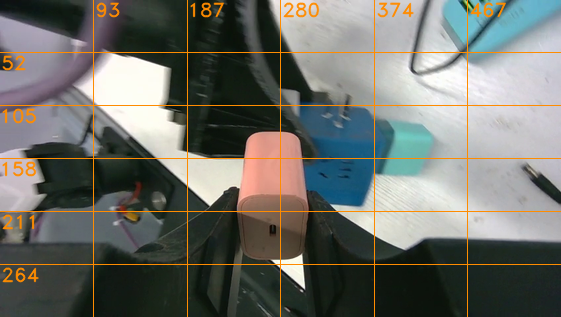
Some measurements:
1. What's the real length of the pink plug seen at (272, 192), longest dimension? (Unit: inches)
About 2.2 in
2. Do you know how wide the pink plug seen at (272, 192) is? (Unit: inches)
About 1.0 in
